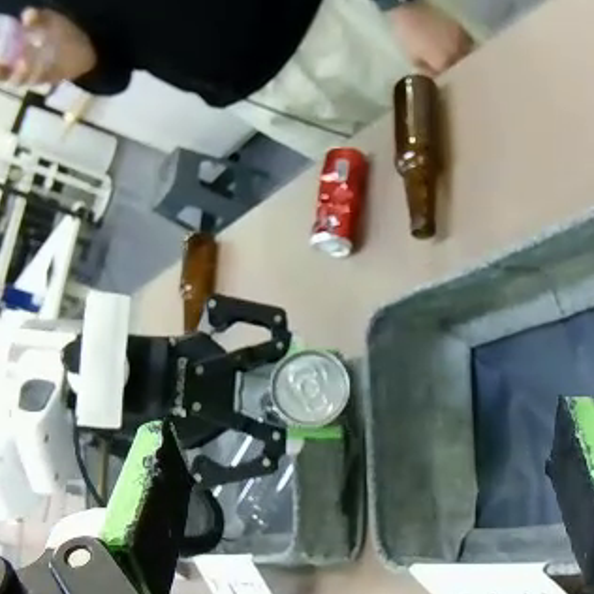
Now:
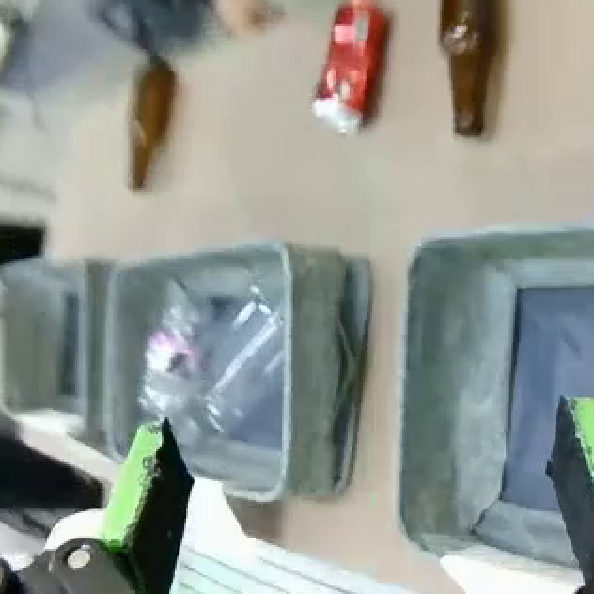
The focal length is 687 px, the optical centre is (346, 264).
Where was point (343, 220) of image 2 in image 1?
[346, 332]
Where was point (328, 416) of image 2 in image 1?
[336, 486]
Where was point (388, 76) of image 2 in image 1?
[370, 208]
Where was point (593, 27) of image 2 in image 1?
[510, 128]
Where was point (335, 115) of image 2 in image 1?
[328, 245]
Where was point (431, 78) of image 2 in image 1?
[400, 201]
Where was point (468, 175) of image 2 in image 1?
[432, 271]
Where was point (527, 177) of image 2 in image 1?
[473, 260]
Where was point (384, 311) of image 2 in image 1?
hidden
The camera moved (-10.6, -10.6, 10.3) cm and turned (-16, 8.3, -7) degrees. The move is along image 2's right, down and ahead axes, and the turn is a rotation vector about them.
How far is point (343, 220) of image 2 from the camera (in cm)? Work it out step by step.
Same point in image 1: (346, 332)
Lens distortion: small
Without the rotation = (346, 332) rotated by (16, -8.3, 7) degrees = (248, 132)
Parallax in x = 248 - 343 = -95 px
Pixels from centre = 248 - 346 = -98 px
Depth = (focal length * move right - pixels from centre * move ahead) / parallax = (687 * (-10.6) - (-98) * 10.3) / (-95) = (-7282.2 - (-1009.4)) / (-95) = -6272.8 / (-95) = 66.0 cm
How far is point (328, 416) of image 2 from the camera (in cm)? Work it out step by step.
Same point in image 1: (336, 486)
Lens distortion: too large to triangulate
Depth ~ 57.0 cm
